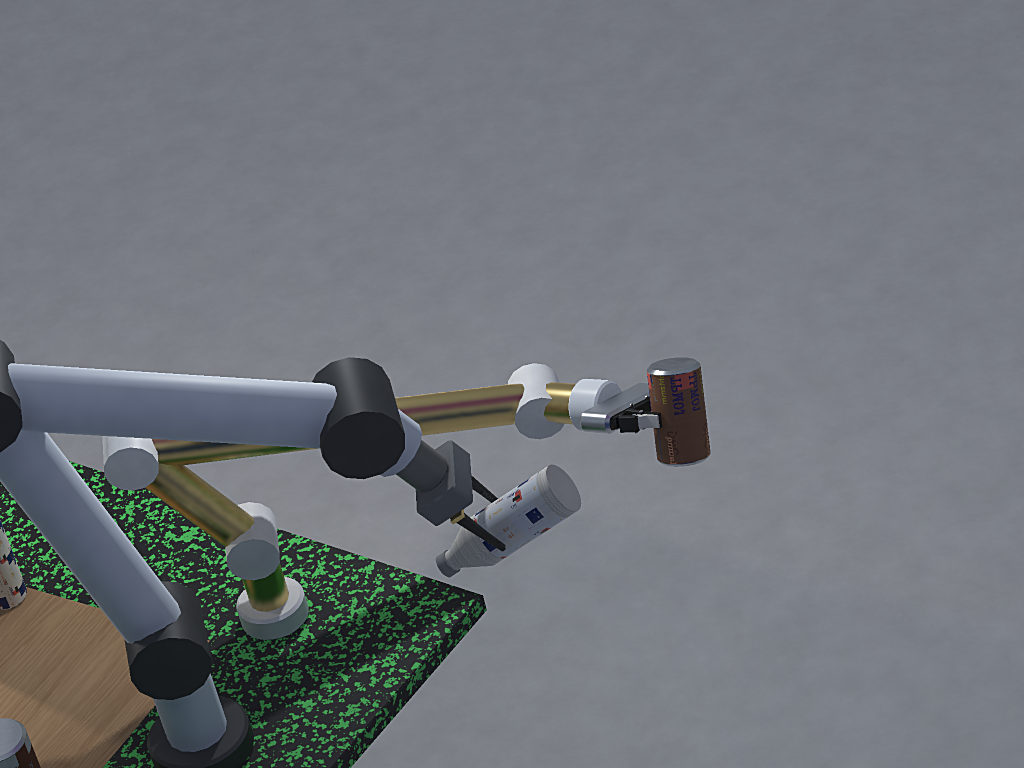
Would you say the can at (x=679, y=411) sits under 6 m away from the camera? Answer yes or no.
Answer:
yes
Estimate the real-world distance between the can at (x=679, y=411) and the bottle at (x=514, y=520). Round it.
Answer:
~0.3 m
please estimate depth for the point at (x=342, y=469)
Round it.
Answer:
Its depth is about 3.8 m.
